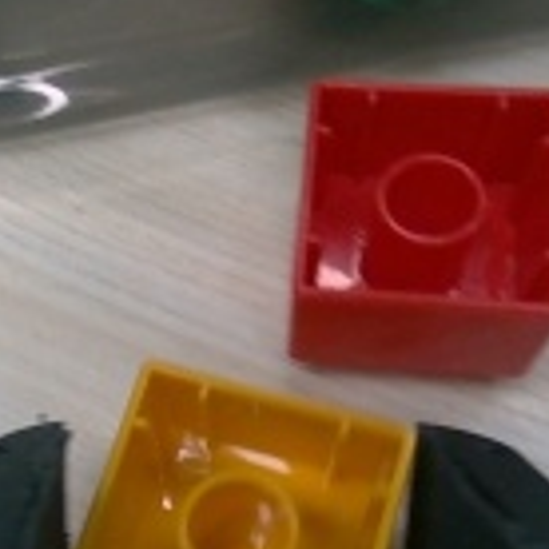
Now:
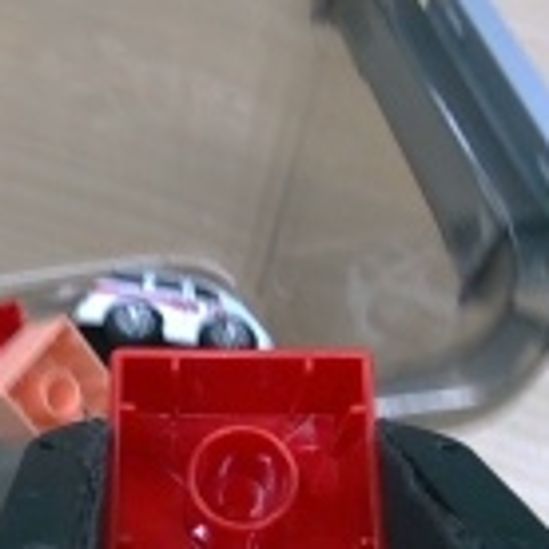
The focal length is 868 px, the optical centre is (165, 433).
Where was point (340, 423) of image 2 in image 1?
moved
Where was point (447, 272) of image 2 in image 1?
out of view
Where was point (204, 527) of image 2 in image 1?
moved
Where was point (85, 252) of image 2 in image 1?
out of view
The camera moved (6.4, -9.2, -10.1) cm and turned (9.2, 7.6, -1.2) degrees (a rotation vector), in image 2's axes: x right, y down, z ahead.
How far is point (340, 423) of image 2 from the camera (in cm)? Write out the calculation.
Same point in image 1: it moved, so can't triangulate
Depth by eye ~ 10.8 cm
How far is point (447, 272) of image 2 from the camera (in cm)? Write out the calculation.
Same point in image 1: out of view, so can't triangulate
Depth by eye ~ 18.4 cm
